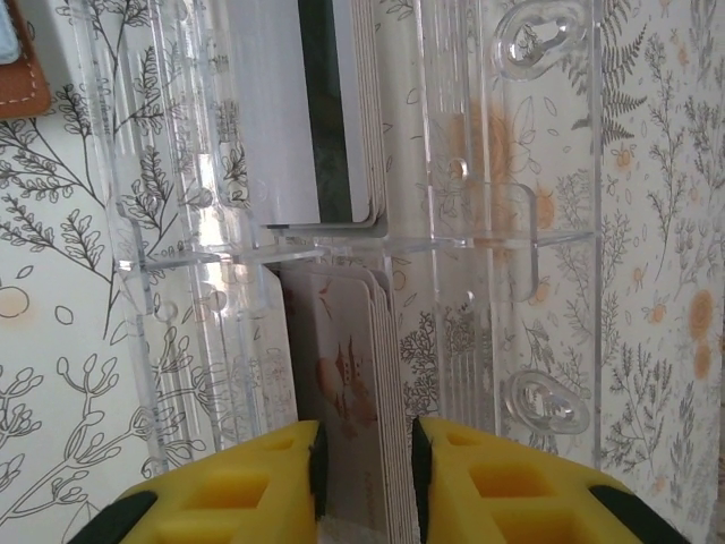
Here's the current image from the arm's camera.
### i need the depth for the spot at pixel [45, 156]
~12.9 cm

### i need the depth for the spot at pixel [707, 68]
~31.7 cm

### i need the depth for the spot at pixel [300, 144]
~11.0 cm

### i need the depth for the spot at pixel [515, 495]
~7.2 cm

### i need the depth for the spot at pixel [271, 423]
~17.2 cm

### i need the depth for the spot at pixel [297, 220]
~11.6 cm

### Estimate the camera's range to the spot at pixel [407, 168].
~19.4 cm

